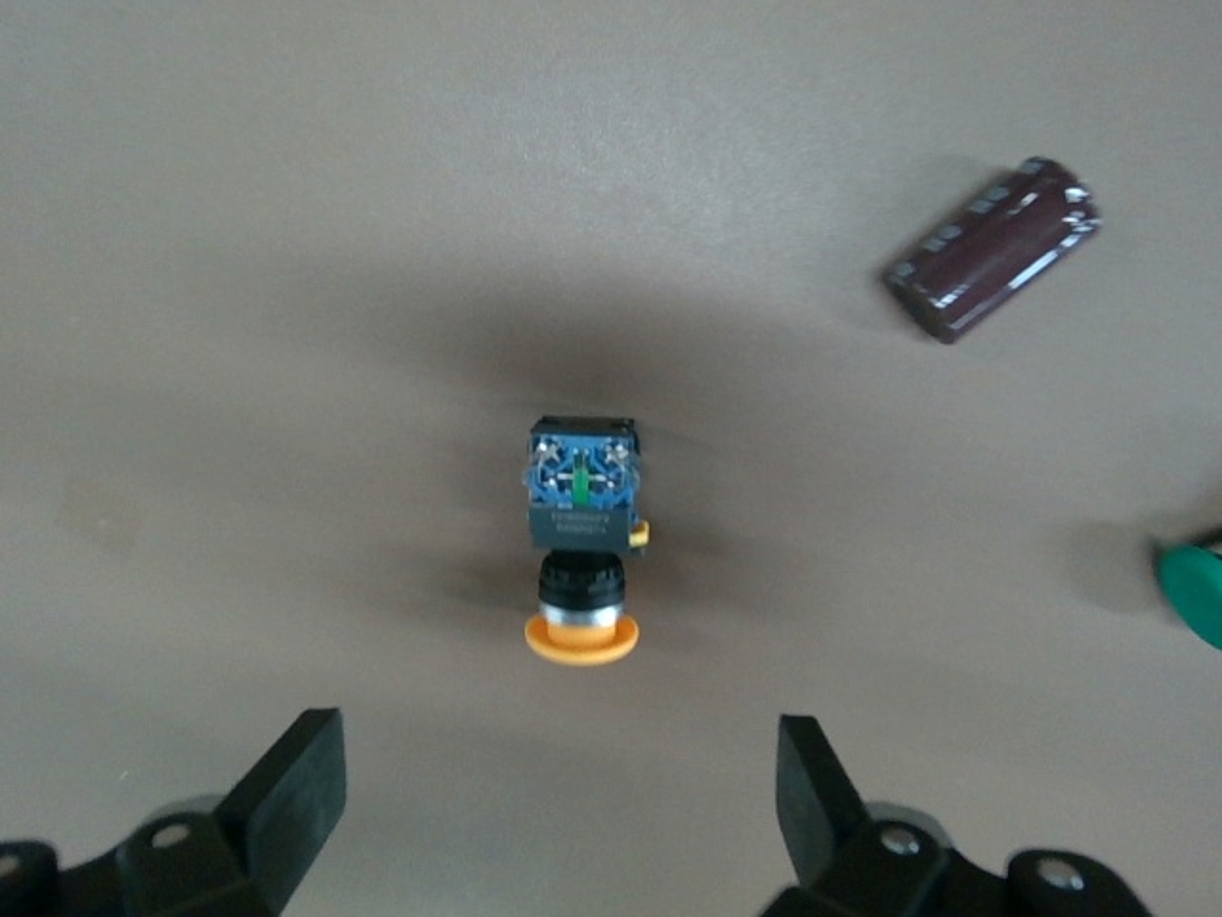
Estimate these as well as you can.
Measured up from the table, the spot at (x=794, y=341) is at 0 centimetres.
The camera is 25 centimetres above the table.
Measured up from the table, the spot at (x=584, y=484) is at 3 centimetres.
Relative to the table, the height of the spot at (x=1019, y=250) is 2 centimetres.
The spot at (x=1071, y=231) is 2 centimetres above the table.
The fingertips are 11 centimetres off the table.
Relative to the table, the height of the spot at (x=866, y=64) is 0 centimetres.
